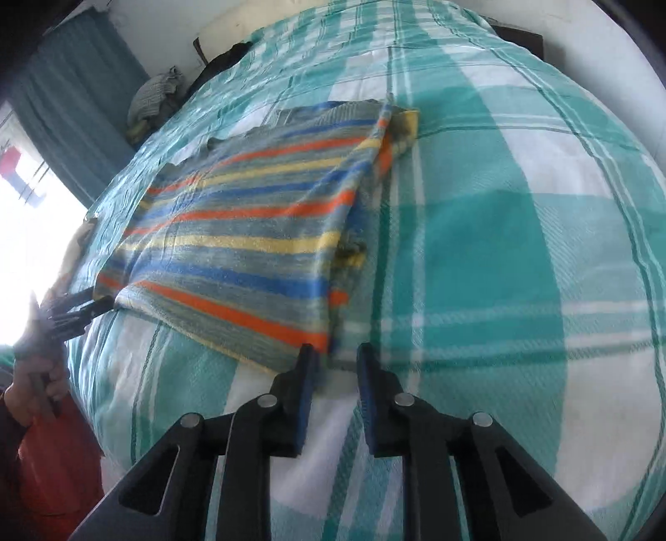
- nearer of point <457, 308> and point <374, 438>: point <374, 438>
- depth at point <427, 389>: 4in
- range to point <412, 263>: 5in
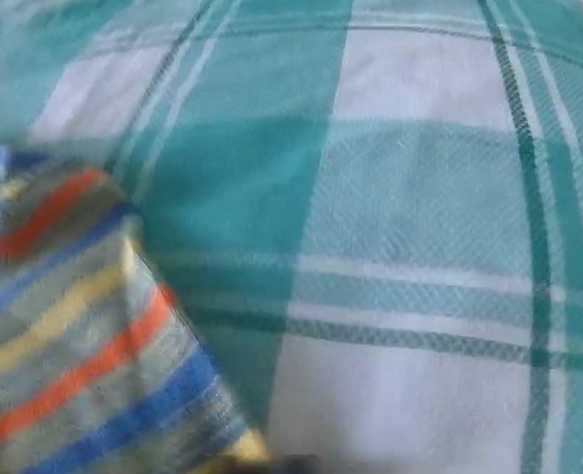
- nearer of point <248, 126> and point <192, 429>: point <192, 429>
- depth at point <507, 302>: 5in
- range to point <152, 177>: 7in
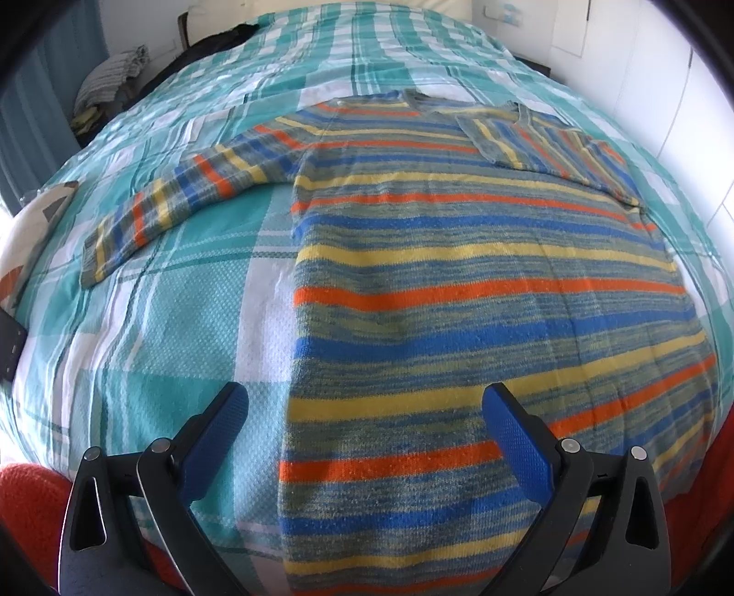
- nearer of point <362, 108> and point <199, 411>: point <199, 411>
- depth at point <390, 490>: 4in
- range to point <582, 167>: 9in
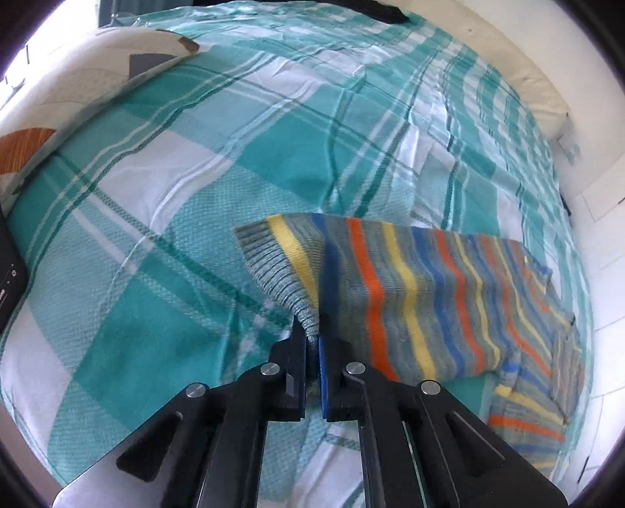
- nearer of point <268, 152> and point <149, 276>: point <149, 276>
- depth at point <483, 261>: 7in
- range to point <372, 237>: 6in
